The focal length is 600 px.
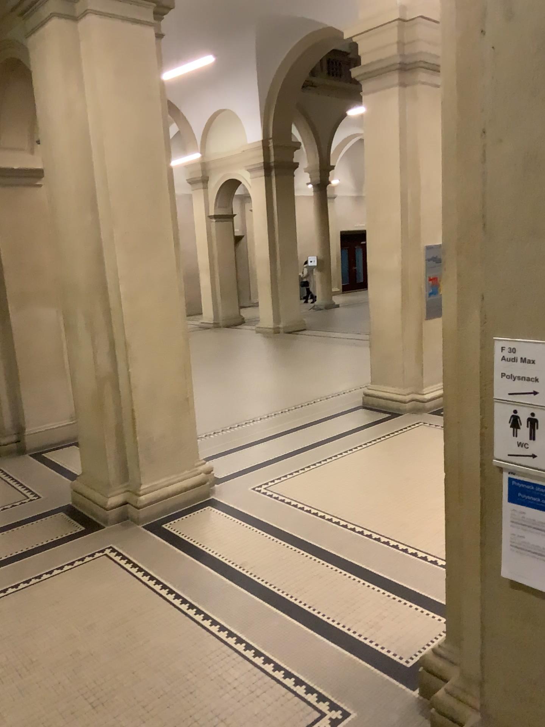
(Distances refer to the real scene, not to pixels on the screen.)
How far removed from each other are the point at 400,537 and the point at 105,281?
9.85 feet

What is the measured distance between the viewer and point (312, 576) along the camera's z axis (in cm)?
398

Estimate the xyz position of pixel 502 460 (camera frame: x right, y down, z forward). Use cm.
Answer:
(81, 37, 211)

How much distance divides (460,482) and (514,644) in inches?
26.0

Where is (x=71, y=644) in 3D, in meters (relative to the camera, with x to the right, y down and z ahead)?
(-1.14, 1.65, 3.43)

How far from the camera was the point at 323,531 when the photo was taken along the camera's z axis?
4.57 m

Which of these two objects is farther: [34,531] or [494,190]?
[34,531]

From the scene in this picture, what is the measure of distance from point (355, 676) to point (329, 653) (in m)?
0.21

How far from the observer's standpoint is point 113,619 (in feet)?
11.9

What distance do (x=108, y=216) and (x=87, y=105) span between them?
819 millimetres

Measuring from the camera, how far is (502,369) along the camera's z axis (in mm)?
2049

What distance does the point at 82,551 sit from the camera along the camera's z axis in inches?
175

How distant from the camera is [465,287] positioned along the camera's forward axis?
2348mm

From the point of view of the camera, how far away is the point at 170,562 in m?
4.25

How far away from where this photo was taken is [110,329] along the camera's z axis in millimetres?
4863

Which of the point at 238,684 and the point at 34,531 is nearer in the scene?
the point at 238,684

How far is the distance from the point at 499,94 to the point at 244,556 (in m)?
3.40

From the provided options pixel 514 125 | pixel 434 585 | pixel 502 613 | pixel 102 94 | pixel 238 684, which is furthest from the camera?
pixel 102 94

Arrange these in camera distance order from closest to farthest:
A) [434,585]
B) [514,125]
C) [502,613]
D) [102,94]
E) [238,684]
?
1. [514,125]
2. [502,613]
3. [238,684]
4. [434,585]
5. [102,94]

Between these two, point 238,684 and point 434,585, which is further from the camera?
point 434,585

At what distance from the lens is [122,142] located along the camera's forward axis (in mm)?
4719

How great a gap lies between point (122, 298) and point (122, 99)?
61.4 inches

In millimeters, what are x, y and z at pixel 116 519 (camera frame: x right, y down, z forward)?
(-1265, 1340, 4914)
